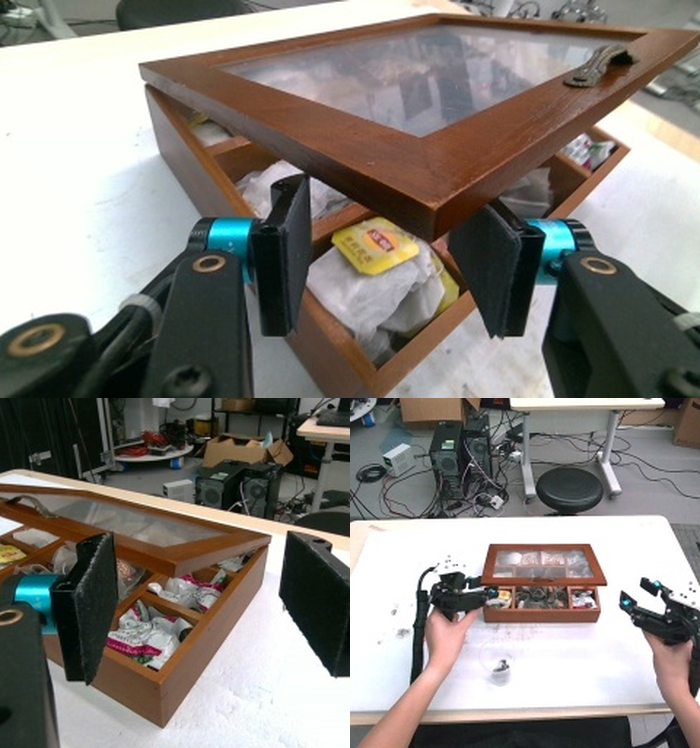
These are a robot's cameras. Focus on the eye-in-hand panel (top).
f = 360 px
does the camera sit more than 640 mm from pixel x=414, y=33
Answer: No
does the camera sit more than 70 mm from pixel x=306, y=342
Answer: Yes
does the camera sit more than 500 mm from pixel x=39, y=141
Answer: No
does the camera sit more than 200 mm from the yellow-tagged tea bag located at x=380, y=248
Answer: No
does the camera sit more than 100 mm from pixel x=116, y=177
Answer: Yes
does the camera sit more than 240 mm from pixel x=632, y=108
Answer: Yes
